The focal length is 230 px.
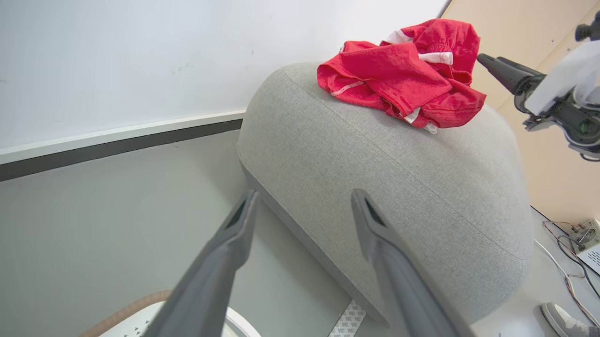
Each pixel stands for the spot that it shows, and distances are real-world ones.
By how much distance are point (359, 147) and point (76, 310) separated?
49.5 cm

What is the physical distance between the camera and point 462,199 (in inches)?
12.28

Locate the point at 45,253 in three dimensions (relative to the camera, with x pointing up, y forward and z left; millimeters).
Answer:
(-124, 355, 421)

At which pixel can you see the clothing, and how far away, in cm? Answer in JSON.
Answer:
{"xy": [403, 70], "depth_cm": 34.8}

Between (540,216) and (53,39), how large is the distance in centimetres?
202.8

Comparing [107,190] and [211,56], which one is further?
[211,56]

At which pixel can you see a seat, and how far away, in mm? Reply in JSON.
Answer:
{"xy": [387, 168], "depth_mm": 335}

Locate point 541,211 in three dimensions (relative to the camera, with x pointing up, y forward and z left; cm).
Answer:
(-18.6, 123.8, -138.0)

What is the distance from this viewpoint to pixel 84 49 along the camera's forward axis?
373 millimetres

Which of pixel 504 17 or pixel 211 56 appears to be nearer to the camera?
pixel 211 56

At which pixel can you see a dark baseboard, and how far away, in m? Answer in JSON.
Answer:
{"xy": [116, 145], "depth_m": 0.523}

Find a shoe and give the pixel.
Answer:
(567, 320)

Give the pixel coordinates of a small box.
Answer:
(586,239)

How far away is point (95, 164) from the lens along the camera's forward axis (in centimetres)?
49.9

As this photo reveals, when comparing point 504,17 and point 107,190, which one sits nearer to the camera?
point 107,190

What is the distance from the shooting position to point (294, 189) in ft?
1.416

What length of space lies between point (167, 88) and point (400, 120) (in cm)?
51.0

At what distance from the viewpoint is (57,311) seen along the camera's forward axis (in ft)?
1.029

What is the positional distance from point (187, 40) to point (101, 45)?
0.519ft

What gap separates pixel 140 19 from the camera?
1.315 ft

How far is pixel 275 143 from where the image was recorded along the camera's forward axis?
16.88 inches

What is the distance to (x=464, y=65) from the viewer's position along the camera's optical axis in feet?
1.211
